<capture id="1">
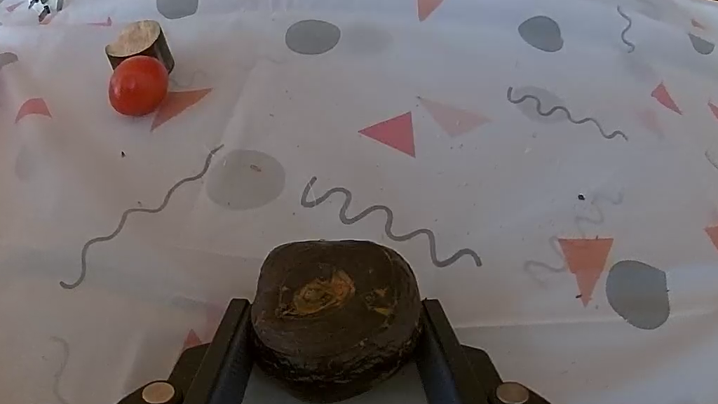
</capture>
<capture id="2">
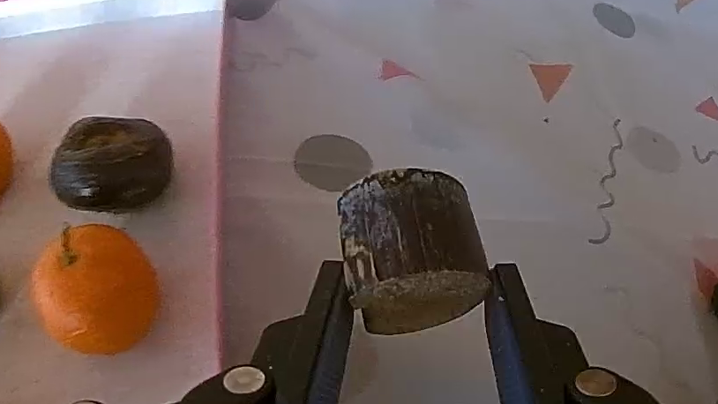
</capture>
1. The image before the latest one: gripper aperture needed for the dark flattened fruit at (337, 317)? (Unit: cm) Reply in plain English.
4.3 centimeters
